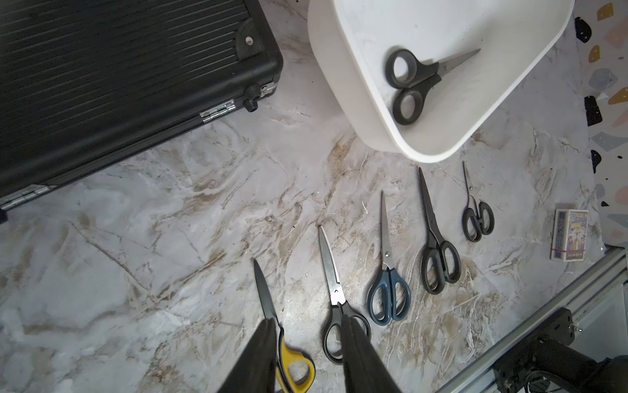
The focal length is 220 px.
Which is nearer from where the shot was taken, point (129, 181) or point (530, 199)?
point (129, 181)

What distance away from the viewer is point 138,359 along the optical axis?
0.729ft

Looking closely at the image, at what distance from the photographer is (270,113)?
0.24 metres

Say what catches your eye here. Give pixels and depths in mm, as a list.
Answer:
- black ribbed case (118, 68): 156 mm
- aluminium rail (523, 331): 388 mm
- marbled table (169, 220): 223 mm
- small printed cardboard box (571, 234): 384 mm

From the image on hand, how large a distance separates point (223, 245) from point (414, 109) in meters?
0.25

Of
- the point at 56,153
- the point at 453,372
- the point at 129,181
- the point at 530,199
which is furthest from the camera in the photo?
the point at 530,199

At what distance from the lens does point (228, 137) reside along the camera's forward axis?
235 mm

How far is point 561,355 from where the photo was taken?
361mm

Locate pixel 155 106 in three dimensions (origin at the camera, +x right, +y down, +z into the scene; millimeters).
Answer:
(-116, -67, 165)

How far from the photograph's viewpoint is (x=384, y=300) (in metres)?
0.29

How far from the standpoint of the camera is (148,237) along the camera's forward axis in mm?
219

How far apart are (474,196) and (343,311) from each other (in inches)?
10.19

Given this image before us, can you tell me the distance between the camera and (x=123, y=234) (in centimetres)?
21.3

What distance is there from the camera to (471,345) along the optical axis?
0.36 meters

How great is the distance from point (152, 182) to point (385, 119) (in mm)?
220

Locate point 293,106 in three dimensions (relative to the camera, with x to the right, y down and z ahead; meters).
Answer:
(-0.020, -0.102, 0.252)

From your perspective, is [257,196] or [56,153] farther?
[257,196]

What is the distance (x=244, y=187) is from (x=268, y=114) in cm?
8.1
